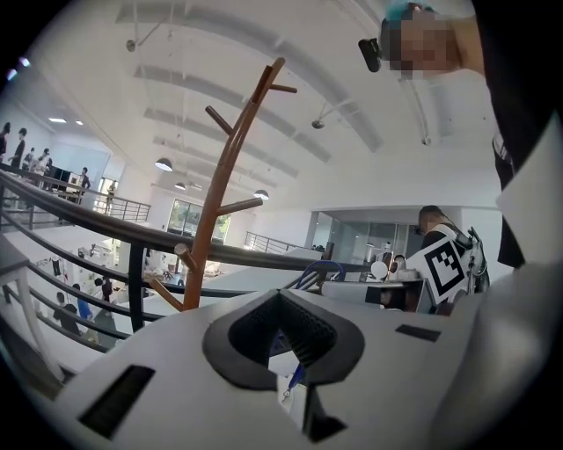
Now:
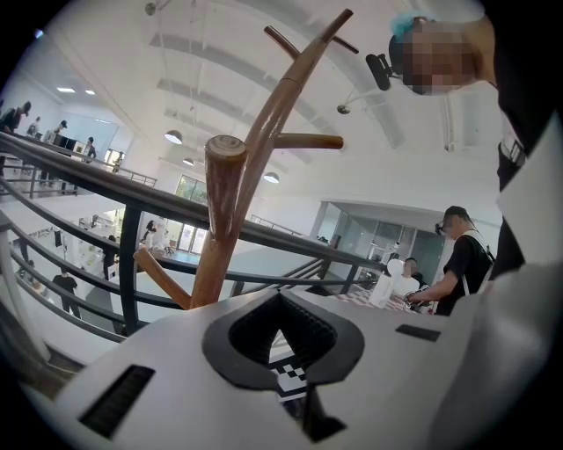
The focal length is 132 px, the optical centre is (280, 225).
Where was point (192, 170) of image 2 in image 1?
[184, 193]
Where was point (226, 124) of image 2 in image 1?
[213, 147]
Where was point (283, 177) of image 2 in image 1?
[272, 192]
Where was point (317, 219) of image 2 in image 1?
[309, 229]
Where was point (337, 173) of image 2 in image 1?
[323, 183]
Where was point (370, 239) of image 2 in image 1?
[365, 241]
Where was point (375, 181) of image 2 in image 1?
[359, 186]
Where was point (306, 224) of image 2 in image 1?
[300, 235]
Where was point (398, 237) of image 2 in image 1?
[393, 235]
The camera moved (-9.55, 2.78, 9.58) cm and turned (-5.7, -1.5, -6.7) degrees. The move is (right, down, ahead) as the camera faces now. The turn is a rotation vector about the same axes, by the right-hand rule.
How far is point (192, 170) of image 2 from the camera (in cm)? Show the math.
Same point in image 1: (184, 193)
Lens distortion: too large to triangulate
Estimated depth ≈ 510.2 cm
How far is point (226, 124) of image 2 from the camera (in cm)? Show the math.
Same point in image 1: (213, 147)
Lens distortion: too large to triangulate
Estimated depth ≈ 347.5 cm
